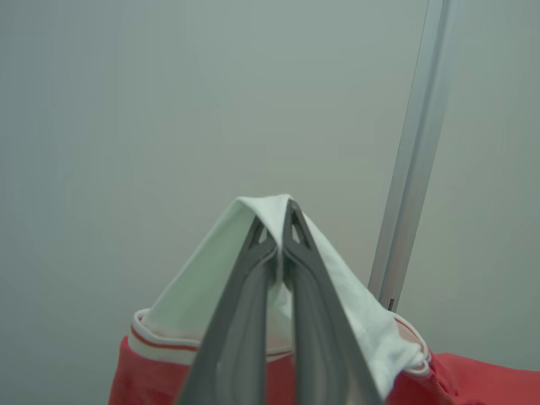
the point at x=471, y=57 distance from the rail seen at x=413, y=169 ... 22.6 cm.
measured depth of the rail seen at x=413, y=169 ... 49.7 cm.
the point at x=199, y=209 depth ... 45.8 cm.
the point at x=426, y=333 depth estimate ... 55.2 cm.
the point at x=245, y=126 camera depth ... 44.5 cm.
